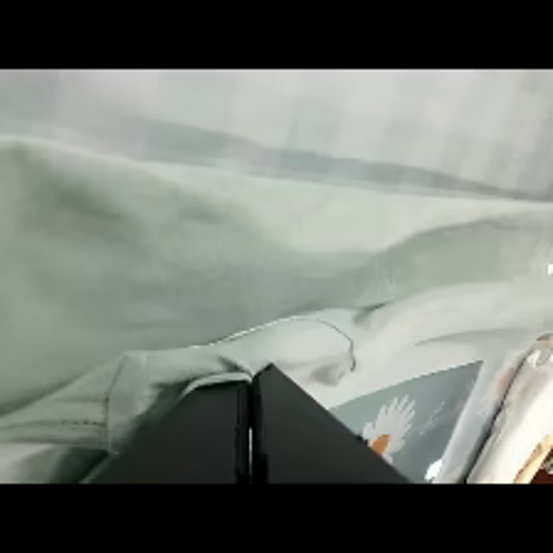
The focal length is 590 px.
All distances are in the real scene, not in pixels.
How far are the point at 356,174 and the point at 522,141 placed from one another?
0.221 metres

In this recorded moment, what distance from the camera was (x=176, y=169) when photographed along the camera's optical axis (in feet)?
0.810

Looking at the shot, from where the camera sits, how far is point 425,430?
0.625 meters

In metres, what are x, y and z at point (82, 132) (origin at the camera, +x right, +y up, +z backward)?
(-0.063, 0.056, -0.213)

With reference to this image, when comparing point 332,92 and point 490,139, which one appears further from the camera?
point 490,139

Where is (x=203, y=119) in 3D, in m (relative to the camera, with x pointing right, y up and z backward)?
(-0.023, 0.070, -0.250)

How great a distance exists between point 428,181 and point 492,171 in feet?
0.327

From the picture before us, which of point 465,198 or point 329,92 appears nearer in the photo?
point 329,92

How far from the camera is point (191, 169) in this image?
252 mm

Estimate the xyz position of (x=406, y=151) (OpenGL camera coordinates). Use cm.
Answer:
(9.3, 8.4, -37.2)

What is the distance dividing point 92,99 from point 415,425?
489mm

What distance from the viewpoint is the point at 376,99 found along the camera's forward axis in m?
0.329

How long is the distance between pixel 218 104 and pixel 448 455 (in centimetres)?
60.3

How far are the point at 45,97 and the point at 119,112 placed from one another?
2.9 cm

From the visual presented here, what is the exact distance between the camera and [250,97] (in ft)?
0.864

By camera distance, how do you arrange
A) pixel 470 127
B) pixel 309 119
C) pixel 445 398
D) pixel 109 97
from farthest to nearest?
pixel 445 398 → pixel 470 127 → pixel 309 119 → pixel 109 97

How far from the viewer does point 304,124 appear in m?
0.295

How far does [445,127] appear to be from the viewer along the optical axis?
1.288ft

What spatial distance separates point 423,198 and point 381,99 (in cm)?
9.6

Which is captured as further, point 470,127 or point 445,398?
point 445,398

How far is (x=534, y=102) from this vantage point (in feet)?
1.544

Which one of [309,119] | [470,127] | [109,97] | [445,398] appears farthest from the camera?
[445,398]

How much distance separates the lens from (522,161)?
19.95 inches
